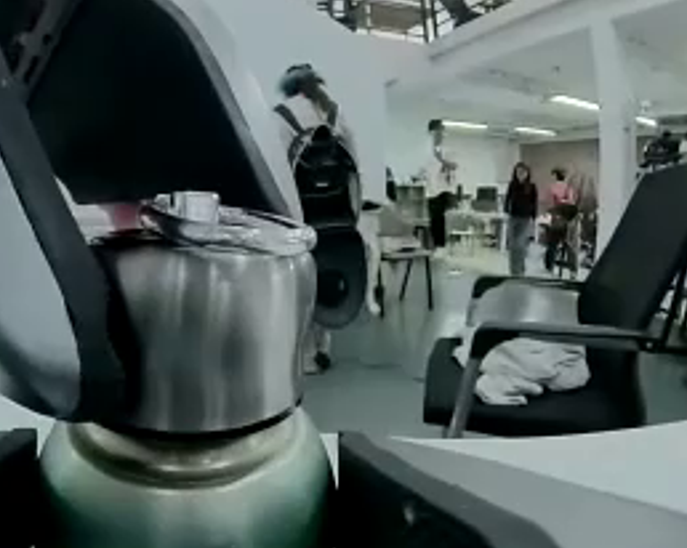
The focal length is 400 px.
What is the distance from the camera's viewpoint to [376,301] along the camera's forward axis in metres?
3.530

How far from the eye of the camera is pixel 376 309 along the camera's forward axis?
137.43 inches

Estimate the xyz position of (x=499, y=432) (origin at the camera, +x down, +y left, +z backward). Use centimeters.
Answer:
(37.7, -39.4, -101.0)

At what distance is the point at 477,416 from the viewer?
3.336ft

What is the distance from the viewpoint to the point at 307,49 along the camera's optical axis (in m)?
3.204

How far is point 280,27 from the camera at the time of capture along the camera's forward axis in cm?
301.2

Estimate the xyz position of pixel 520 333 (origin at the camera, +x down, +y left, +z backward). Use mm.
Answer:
(128, -386, -917)

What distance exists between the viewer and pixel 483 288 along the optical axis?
1490mm

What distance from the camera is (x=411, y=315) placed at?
3462 mm

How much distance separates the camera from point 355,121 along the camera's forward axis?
3637mm

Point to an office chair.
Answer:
(611, 315)
